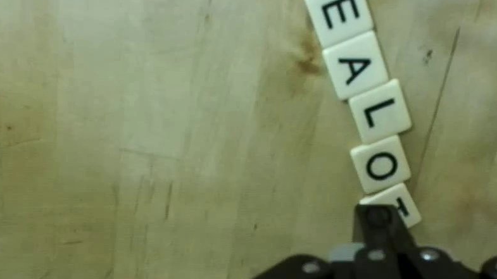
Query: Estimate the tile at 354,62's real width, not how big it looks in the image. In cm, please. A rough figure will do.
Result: 2 cm.
